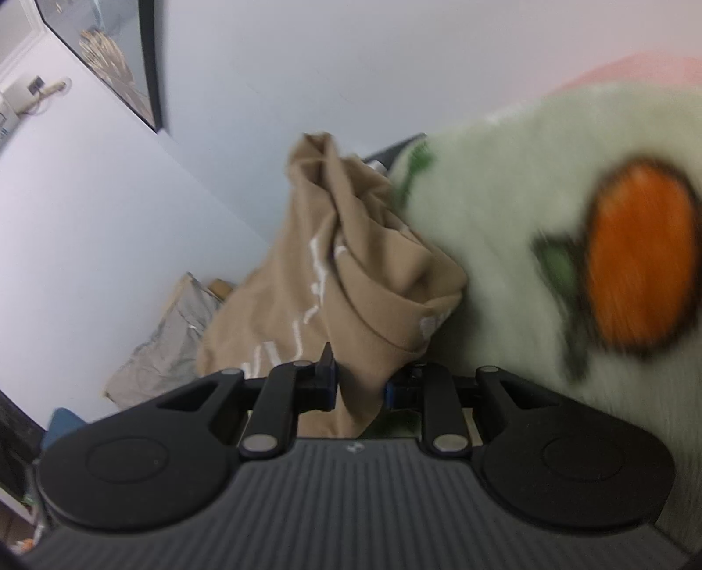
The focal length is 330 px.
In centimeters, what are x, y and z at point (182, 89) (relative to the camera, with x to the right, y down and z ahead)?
(-42.8, -44.7, 61.8)

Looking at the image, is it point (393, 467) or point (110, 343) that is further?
point (110, 343)

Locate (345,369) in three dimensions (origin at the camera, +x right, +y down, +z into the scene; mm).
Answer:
(-5, 32, 106)

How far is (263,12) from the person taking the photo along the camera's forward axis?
0.325m

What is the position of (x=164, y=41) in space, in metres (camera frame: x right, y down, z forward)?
(-0.408, -0.488, 0.465)

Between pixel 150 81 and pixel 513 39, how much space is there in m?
0.842

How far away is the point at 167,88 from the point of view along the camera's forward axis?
64.9 cm

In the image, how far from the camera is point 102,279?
107.1 centimetres

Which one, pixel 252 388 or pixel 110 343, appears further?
pixel 110 343

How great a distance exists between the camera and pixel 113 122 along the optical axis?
1.023 m

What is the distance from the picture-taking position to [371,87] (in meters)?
0.368

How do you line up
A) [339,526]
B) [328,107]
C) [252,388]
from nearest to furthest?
[339,526] → [252,388] → [328,107]

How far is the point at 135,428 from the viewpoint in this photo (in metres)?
0.051

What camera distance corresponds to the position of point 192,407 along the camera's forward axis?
0.240 feet

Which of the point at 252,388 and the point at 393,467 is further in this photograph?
the point at 252,388

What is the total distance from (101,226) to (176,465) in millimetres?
1482

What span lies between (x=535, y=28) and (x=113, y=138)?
1531 millimetres

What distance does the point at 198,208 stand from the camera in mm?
1264

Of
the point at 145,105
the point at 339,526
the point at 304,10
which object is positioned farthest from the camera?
the point at 145,105

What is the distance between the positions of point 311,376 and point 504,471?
0.214 feet

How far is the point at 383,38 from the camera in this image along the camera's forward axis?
0.953 feet

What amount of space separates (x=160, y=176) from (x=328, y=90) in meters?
1.116

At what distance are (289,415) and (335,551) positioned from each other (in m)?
0.039
